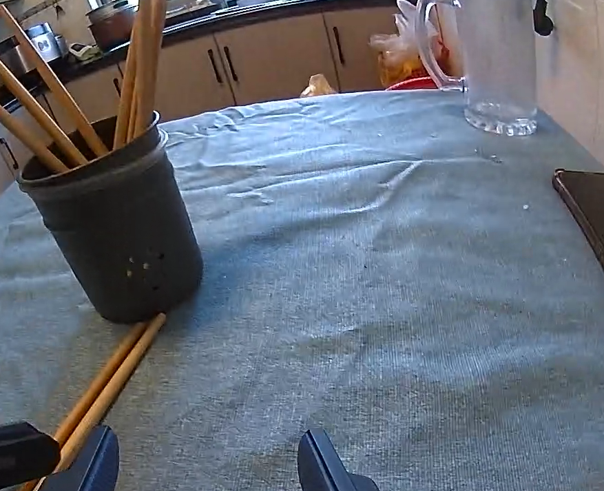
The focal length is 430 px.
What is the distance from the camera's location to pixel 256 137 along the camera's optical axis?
1.393 feet

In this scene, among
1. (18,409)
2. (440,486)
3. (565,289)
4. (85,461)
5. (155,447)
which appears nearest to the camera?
(85,461)

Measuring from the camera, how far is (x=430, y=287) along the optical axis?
0.217 metres

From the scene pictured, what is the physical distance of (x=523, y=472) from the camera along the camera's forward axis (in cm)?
13.0

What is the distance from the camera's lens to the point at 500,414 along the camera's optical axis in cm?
15.2

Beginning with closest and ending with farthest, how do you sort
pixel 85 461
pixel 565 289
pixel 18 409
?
pixel 85 461
pixel 18 409
pixel 565 289

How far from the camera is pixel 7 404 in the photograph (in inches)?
7.14

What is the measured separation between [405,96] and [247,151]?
0.213m

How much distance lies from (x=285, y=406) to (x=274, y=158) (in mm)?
248

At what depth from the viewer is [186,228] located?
23.1 centimetres

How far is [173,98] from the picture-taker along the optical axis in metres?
1.409

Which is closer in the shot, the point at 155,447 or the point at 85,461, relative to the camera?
the point at 85,461

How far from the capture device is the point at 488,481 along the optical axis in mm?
130

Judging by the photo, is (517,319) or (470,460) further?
(517,319)

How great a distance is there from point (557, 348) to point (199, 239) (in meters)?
0.228

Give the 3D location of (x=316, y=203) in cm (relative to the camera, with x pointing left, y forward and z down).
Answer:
(-1.1, 29.7, -2.9)

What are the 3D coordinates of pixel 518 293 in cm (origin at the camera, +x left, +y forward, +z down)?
(-11.7, 20.5, 2.0)

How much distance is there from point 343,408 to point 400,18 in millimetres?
1155

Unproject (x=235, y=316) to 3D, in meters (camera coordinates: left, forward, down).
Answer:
(0.035, 0.218, 0.037)

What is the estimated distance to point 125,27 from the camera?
155.7 cm

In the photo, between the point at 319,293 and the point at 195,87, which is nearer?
the point at 319,293

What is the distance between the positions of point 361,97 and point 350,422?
41.7 cm

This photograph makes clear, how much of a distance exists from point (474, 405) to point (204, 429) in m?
0.116
